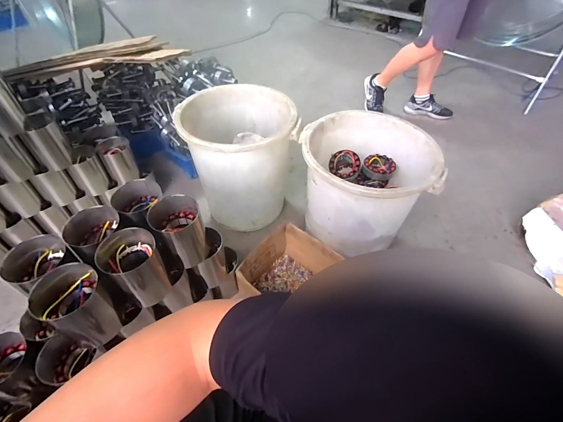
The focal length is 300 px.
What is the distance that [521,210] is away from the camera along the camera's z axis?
1.352 m

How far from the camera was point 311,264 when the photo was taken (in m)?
1.109

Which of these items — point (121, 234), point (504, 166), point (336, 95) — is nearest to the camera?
point (121, 234)

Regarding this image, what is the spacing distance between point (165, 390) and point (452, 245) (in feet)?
4.007

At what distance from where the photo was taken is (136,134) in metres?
1.487

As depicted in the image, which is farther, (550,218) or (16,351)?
(550,218)

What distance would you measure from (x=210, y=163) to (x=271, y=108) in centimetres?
35.6

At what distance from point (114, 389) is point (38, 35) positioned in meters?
2.481

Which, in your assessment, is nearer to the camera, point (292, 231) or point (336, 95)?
point (292, 231)

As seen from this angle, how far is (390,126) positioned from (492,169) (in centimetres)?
80.8

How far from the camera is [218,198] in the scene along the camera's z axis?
1.144 metres

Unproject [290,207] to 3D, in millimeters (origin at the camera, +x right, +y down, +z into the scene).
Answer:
(39, -16, 1319)

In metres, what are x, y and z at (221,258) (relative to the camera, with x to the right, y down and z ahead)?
(-0.182, 0.144, 0.907)

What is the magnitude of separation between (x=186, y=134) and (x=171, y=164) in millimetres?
623

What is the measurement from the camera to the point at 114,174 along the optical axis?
46.56 inches

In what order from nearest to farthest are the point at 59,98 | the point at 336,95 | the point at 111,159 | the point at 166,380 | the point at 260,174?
the point at 166,380 → the point at 260,174 → the point at 111,159 → the point at 59,98 → the point at 336,95

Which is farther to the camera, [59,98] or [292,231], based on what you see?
[59,98]

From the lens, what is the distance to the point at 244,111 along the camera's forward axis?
1.195 m

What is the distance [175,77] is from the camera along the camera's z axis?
1260 mm

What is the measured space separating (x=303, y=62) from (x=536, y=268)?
181.7 cm

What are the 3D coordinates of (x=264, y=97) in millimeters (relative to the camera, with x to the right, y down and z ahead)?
(-64, -429, 1133)

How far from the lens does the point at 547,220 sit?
46.86 inches

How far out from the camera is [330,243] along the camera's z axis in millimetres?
1042
